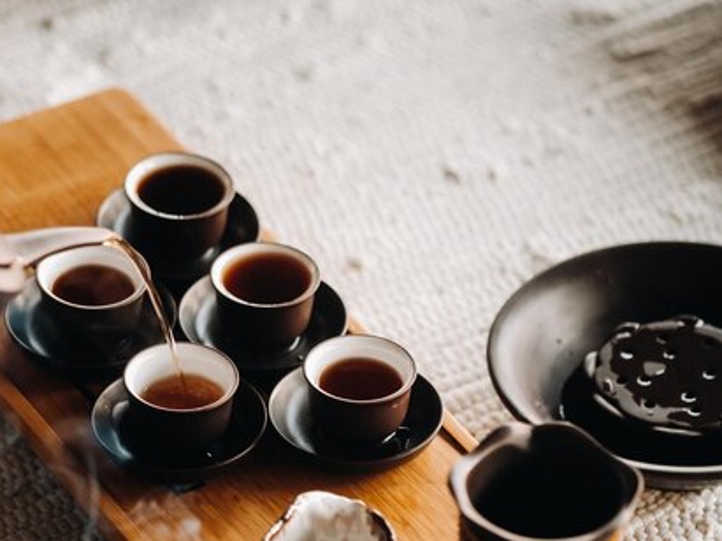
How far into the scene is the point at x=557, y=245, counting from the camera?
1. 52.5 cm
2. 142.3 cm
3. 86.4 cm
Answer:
2.
